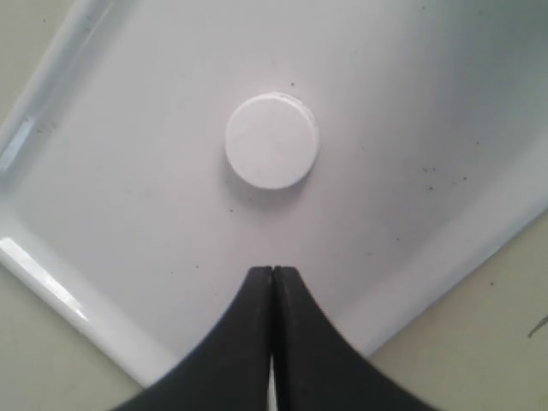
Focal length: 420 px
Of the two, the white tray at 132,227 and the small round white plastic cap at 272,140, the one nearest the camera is the small round white plastic cap.
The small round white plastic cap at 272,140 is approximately 4 cm in width.
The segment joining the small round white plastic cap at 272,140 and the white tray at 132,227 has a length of 9 cm.
